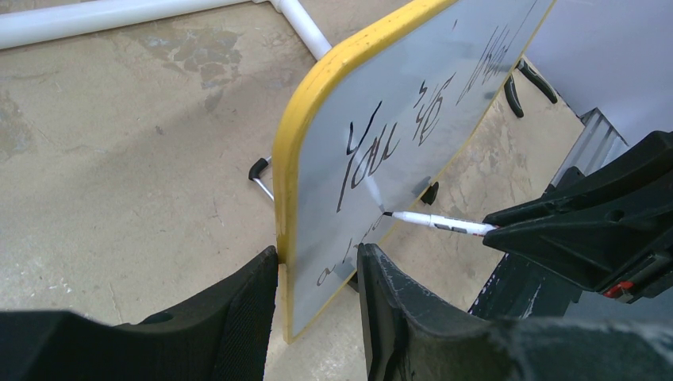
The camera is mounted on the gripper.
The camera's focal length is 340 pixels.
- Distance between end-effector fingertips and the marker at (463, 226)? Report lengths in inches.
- Around 5.8 in
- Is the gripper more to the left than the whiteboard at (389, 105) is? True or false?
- True
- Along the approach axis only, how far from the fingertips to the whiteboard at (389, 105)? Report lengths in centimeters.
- Around 2.8 cm
